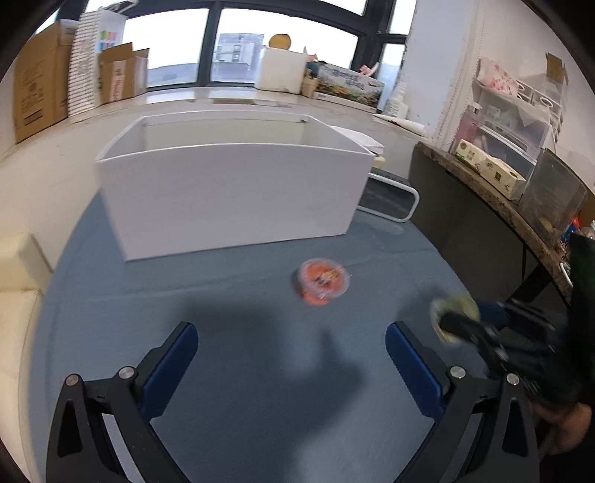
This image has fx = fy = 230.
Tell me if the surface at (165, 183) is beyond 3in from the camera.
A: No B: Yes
B
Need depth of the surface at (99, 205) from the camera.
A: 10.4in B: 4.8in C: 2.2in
A
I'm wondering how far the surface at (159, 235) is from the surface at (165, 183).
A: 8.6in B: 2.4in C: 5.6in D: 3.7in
B
